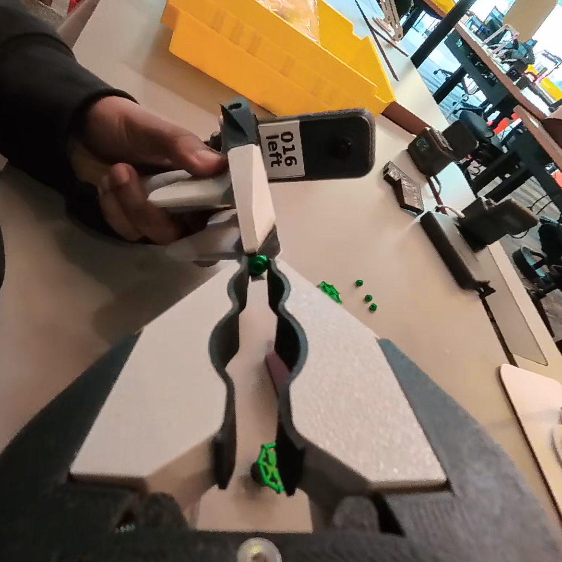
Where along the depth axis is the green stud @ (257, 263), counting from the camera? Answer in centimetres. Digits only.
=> 14.6
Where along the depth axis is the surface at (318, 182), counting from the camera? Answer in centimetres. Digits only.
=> 50.0
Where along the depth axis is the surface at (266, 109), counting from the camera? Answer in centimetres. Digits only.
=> 53.3
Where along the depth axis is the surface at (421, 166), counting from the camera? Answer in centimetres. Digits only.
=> 74.7
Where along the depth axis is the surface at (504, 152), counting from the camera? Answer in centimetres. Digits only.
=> 269.1
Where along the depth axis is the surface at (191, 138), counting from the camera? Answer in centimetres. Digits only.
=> 20.7
